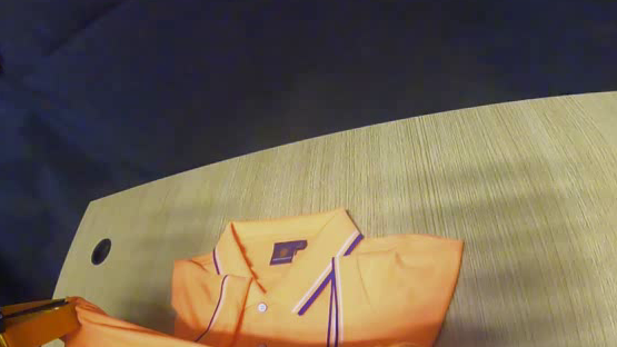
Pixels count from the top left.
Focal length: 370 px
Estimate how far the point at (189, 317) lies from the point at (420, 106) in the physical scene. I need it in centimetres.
The distance is about 37.9 cm.
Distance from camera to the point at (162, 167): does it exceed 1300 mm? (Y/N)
N.
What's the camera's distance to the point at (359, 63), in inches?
Approximately 14.3 in.
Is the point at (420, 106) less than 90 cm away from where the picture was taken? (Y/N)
Y.
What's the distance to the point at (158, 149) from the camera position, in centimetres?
Depth: 51.4 cm.
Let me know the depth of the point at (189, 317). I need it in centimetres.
About 33.6 cm.
